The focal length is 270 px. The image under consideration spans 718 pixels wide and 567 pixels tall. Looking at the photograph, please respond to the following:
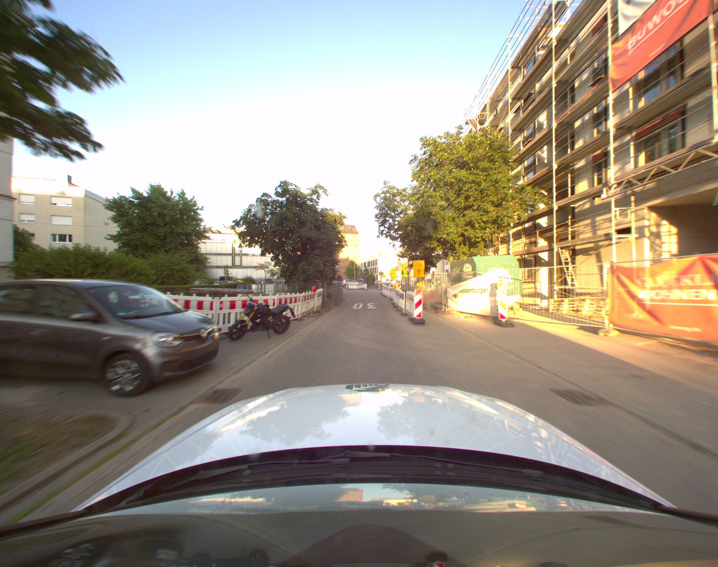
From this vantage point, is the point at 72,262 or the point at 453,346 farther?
the point at 72,262

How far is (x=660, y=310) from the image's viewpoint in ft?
20.3

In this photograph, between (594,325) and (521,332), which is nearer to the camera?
(521,332)

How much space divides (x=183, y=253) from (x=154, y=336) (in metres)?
28.0

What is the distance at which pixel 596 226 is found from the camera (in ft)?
40.2

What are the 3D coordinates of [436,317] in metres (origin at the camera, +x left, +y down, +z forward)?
(-3.18, 1.54, 11.74)

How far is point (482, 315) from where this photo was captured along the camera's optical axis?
39.0 ft

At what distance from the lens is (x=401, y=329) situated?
8762 mm

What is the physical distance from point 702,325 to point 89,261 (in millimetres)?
19048

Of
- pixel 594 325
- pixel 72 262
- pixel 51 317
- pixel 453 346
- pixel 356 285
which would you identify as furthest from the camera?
pixel 356 285

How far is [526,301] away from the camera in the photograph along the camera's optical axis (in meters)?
17.8

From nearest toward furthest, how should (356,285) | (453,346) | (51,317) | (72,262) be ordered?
(51,317)
(453,346)
(72,262)
(356,285)

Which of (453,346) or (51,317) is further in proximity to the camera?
(453,346)

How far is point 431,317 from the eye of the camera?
38.4 feet

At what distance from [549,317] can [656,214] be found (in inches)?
209

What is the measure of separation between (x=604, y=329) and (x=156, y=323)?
10.2 meters

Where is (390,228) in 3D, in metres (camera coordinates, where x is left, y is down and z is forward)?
(-1.57, -3.14, 16.12)

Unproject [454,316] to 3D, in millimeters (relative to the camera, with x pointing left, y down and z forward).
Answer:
(-3951, 1514, 11773)

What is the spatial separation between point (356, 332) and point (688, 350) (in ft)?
25.0

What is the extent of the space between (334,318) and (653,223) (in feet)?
42.0

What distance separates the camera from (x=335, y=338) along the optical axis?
7357 mm

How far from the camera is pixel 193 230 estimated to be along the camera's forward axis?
28.4m

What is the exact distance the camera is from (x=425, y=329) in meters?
8.63
